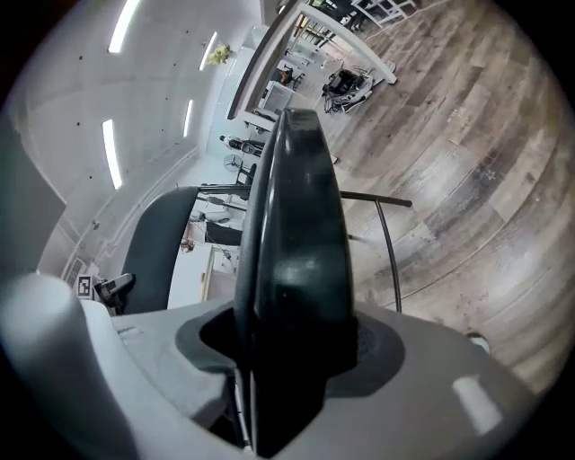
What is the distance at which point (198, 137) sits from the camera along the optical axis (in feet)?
14.088

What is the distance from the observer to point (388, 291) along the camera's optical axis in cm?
43.2

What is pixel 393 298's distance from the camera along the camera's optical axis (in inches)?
15.90

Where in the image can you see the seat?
(296, 243)

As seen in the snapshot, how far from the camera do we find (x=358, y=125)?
747 millimetres

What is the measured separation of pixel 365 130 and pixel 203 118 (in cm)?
610.4

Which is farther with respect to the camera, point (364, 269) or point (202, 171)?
point (202, 171)

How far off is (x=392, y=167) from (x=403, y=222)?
0.275m

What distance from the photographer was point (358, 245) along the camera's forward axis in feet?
2.024

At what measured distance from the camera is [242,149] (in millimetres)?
4057

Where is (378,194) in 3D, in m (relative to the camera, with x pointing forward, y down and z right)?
(0.567, -0.164, 0.430)

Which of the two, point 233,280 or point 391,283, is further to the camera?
point 233,280

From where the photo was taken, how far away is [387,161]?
21.14 inches

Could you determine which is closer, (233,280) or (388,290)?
(388,290)

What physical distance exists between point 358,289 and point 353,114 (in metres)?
1.204

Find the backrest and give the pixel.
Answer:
(153, 247)

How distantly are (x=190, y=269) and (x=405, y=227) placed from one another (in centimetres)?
339.9

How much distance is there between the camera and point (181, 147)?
4159mm

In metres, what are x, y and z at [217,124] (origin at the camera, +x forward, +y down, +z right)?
(4.120, -4.067, -2.771)
